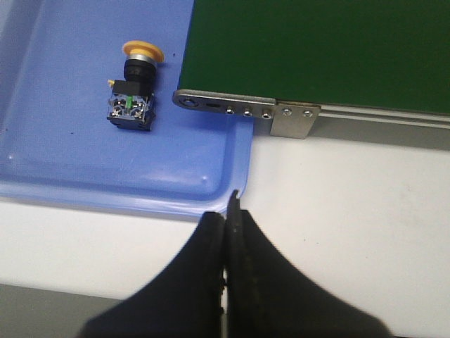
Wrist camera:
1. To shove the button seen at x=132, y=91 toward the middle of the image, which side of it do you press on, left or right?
left
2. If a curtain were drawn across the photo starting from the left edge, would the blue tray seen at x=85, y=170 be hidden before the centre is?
yes
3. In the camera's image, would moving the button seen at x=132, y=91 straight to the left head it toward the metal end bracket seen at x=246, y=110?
no
